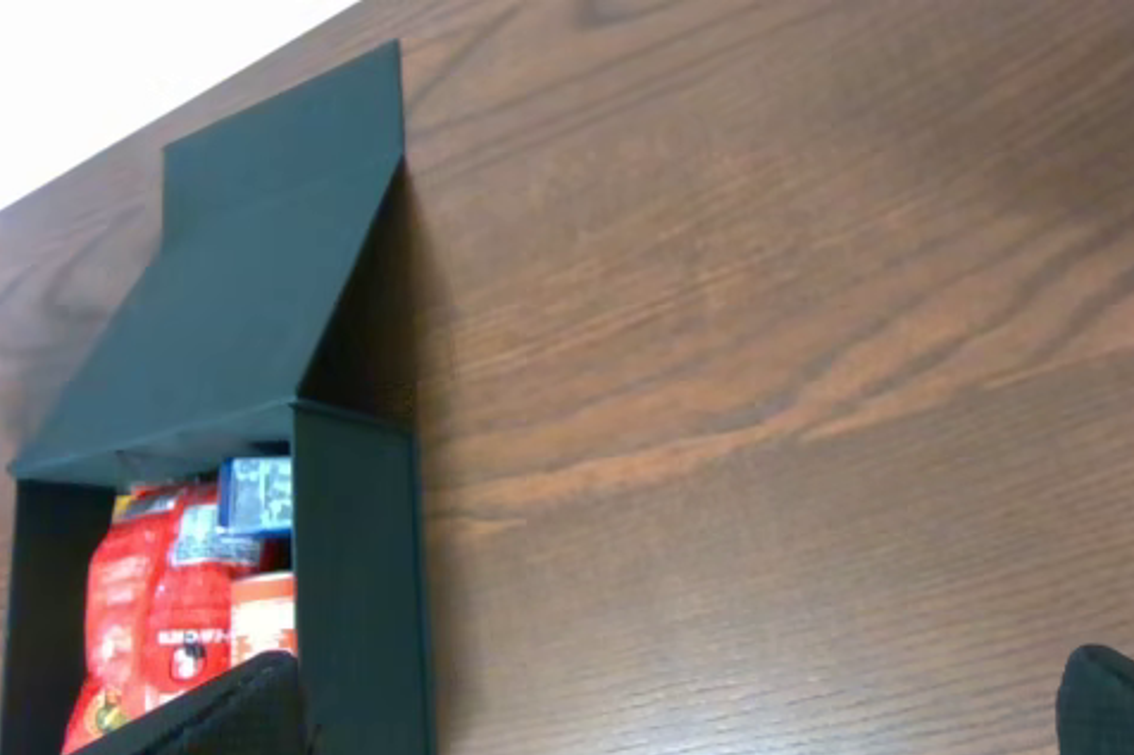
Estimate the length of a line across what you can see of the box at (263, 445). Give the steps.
Real size ≈ 20.7 cm
Endpoints: (19, 459), (412, 438)
Apparent size = √((412 − 19)² + (459 − 438)²) = 394 px
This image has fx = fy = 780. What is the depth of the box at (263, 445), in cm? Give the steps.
Depth = focal length × real size / apparent size = 780 × 20.7 / 394 = 41.0 cm
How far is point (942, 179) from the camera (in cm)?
32.9
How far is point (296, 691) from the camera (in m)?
0.094
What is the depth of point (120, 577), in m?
0.383
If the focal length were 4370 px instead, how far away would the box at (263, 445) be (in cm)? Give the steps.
Depth = focal length × real size / apparent size = 4370 × 20.7 / 394 = 229.6 cm
